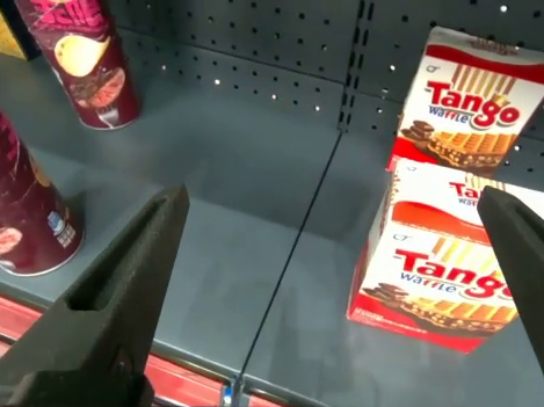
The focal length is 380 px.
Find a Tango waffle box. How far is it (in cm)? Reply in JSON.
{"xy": [481, 79], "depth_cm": 30.0}
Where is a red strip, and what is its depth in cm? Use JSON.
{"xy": [536, 73], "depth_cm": 29.2}
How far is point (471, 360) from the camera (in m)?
0.29
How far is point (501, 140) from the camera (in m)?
0.34
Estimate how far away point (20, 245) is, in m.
0.28
